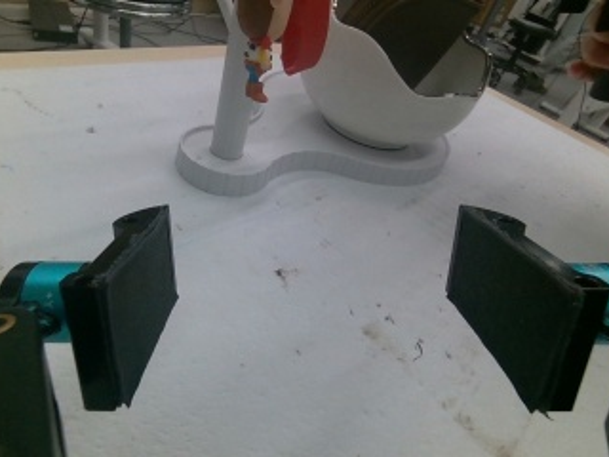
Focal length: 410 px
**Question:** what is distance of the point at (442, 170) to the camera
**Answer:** 35.2 cm

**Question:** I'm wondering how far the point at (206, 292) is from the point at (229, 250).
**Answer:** 3.1 cm

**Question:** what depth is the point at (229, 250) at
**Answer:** 20.8 cm

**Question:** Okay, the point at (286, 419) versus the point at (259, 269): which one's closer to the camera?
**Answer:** The point at (286, 419)

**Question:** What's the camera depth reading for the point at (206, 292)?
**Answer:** 18.4 cm

